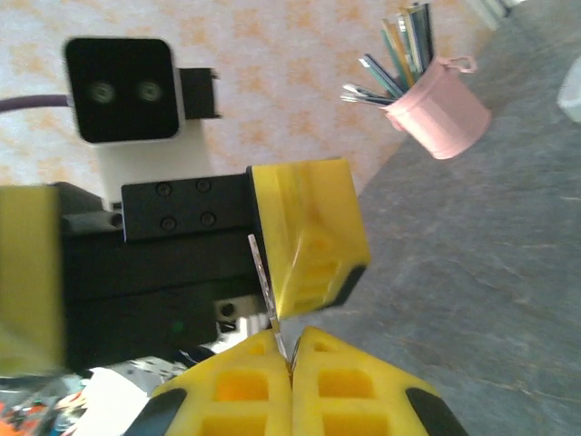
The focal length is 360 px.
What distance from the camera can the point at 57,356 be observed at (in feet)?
0.350

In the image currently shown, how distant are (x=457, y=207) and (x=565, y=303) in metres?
0.176

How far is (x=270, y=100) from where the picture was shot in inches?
26.26

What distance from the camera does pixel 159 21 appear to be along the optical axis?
0.605 m

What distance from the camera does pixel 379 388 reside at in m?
0.065

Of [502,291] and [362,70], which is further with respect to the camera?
[362,70]

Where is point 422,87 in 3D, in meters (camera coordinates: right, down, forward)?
(0.158, -0.156, 0.433)

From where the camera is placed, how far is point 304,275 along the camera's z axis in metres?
0.093

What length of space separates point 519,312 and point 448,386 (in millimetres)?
84

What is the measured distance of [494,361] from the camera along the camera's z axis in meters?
0.274

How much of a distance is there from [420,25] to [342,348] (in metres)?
0.455

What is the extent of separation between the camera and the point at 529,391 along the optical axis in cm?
24.3

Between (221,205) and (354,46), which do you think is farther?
(354,46)

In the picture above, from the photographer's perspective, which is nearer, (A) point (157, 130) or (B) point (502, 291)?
(A) point (157, 130)

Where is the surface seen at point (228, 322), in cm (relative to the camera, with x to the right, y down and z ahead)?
(-2.7, 4.4, 14.5)

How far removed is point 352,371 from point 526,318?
26.9 cm

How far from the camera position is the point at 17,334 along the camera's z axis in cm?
8.7
